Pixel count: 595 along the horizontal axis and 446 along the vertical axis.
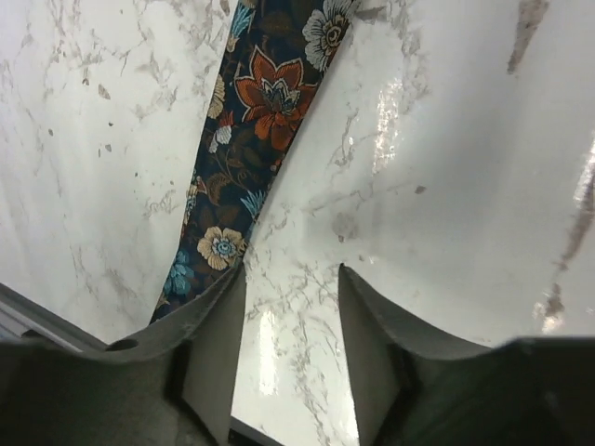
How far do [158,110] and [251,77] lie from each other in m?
0.076

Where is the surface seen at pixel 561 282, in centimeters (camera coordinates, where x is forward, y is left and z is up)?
(12.7, -9.4, -2.1)

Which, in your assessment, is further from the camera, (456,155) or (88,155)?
(88,155)

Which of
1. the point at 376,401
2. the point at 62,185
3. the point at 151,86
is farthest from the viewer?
the point at 62,185

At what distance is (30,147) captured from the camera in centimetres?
27.8

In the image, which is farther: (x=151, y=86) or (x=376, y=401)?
(x=151, y=86)

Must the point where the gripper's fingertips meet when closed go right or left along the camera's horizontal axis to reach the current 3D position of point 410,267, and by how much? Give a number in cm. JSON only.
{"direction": "right", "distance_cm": 5.1}

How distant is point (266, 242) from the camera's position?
19.0 cm

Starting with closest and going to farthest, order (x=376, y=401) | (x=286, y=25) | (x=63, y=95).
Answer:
(x=376, y=401), (x=286, y=25), (x=63, y=95)

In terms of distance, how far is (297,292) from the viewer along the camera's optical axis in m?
0.191

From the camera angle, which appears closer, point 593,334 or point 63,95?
point 593,334

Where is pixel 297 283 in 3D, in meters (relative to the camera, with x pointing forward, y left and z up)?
(0.189, -0.001, -0.031)

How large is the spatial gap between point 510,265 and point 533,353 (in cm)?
11.5

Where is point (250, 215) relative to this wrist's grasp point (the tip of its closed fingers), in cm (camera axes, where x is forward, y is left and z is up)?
(2.6, 2.0, 2.5)

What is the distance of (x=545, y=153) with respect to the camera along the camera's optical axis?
0.118m

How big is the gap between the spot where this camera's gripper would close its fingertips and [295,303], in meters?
0.050

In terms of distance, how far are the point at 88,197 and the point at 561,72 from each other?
0.907 ft

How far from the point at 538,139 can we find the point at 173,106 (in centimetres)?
16.5

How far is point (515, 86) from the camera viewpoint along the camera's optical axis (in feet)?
0.379

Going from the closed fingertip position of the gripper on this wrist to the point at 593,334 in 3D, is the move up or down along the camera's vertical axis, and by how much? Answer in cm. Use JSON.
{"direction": "down", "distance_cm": 1.9}

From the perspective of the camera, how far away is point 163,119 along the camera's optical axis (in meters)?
0.198

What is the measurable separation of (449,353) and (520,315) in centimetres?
9.6

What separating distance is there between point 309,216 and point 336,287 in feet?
0.123

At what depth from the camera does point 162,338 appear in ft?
0.259

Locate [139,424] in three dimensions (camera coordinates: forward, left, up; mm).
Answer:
(57, 25, -32)

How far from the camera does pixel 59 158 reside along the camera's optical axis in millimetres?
262

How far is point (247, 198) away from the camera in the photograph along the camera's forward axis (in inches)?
6.74
